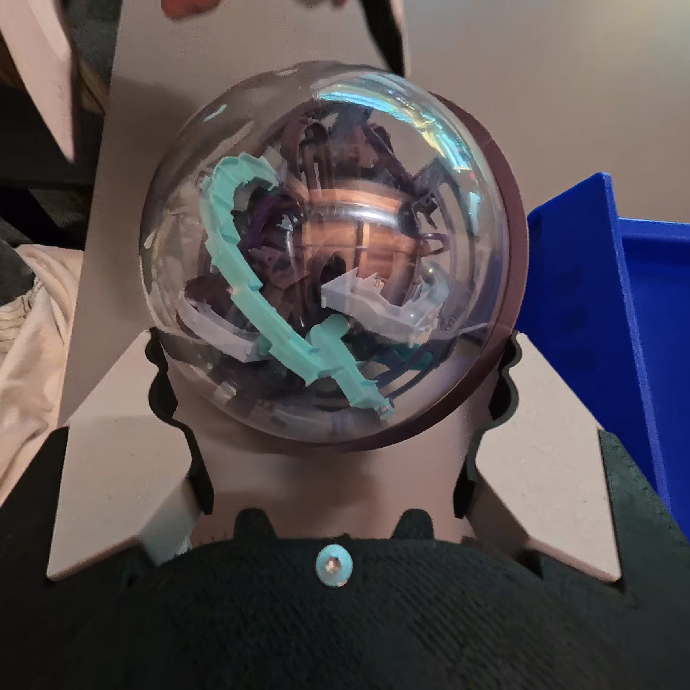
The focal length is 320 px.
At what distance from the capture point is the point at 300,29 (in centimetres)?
28.1

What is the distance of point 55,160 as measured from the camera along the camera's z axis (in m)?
0.266

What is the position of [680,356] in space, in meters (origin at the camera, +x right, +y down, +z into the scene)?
(0.268, 0.009, 0.266)

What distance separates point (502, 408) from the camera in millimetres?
98

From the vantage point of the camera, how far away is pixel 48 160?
265mm

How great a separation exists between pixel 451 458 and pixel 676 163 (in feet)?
1.148

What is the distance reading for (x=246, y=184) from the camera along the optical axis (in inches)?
4.24

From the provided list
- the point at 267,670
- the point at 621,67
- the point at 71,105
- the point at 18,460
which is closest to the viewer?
the point at 267,670

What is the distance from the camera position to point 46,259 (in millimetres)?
271

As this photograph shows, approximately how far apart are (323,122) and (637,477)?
0.440 ft

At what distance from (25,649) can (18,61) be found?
13.3 cm

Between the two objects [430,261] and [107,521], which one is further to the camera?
[430,261]

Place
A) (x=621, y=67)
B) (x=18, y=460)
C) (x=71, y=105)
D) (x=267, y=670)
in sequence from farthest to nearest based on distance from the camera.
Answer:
(x=621, y=67), (x=18, y=460), (x=71, y=105), (x=267, y=670)

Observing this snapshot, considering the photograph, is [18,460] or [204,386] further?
[18,460]

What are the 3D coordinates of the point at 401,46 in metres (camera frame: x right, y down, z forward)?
(0.025, -0.133, 0.142)

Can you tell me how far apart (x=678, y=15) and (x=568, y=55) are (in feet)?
0.502

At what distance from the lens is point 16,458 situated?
0.701ft

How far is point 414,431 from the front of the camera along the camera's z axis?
12.1 cm

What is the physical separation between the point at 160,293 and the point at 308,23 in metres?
0.320

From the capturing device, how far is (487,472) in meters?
0.069

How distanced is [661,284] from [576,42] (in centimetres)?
25.4

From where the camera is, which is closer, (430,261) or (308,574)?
(308,574)

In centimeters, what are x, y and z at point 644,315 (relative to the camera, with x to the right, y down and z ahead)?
(24.3, -2.5, 26.9)
